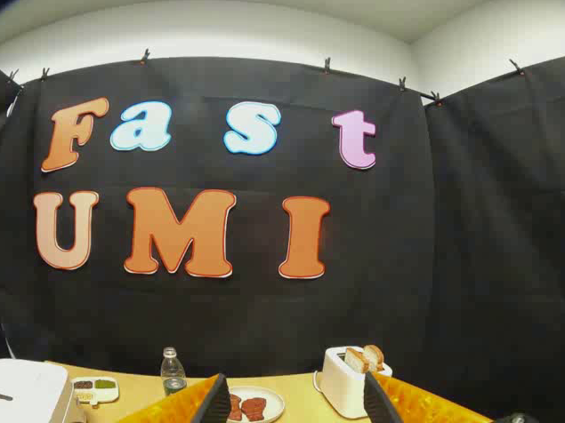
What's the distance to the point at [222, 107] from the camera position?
96.9 cm.
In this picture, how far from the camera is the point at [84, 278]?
78.3 cm.
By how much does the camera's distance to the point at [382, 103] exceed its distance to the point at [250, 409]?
58.2 cm.
